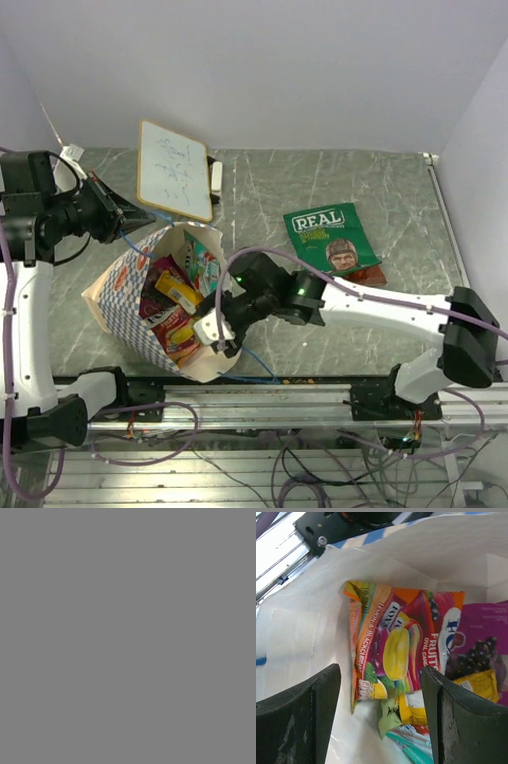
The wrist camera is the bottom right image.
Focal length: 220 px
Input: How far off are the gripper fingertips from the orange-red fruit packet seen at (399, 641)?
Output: 7 centimetres
